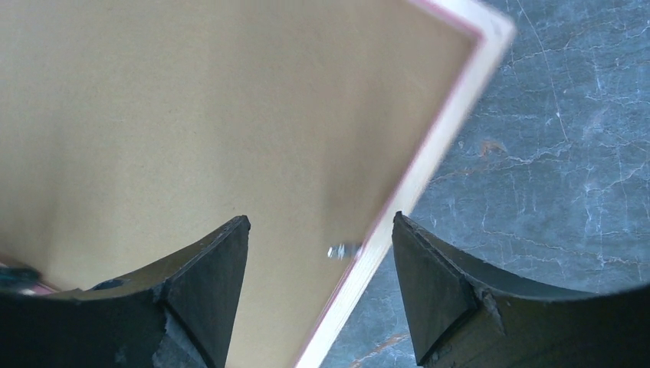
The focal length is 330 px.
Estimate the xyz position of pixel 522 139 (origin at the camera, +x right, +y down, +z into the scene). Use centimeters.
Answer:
(14.5, -3.3, 24.0)

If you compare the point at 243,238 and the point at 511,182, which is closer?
the point at 243,238

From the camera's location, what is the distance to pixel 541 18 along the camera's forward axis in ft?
0.758

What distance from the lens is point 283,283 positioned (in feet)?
0.830

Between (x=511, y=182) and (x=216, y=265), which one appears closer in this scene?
(x=216, y=265)

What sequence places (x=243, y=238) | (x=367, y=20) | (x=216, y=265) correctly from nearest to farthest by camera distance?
(x=216, y=265)
(x=243, y=238)
(x=367, y=20)

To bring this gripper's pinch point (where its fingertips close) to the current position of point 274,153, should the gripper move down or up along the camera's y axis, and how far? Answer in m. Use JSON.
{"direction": "up", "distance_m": 0.040}

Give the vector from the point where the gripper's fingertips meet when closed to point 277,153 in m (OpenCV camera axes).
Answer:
(-0.032, -0.040, 0.093)

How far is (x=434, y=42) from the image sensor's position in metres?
0.234

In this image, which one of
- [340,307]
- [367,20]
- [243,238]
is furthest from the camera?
[340,307]

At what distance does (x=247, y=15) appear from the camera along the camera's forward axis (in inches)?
9.16

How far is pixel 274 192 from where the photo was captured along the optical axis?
0.245m

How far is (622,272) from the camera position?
250 mm

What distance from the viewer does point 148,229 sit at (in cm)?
25.0

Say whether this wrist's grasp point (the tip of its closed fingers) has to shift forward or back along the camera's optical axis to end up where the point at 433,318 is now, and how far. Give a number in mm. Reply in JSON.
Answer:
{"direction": "back", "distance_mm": 56}

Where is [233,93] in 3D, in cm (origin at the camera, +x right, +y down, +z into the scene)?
(-6.5, -6.6, 23.8)

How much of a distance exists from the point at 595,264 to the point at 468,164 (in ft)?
0.413

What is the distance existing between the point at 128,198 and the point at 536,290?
0.262m

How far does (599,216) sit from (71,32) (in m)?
0.409

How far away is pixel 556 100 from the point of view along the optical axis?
0.237m

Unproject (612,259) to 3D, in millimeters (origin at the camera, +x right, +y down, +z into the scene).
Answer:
(219, 56, 249)

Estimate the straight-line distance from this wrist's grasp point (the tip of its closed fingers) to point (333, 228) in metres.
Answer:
0.100

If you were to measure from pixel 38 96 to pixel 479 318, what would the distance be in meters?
0.310

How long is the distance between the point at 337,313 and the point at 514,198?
0.159 metres

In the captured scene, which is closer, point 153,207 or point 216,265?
point 216,265

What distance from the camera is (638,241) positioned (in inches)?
9.74

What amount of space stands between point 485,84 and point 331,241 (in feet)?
0.523
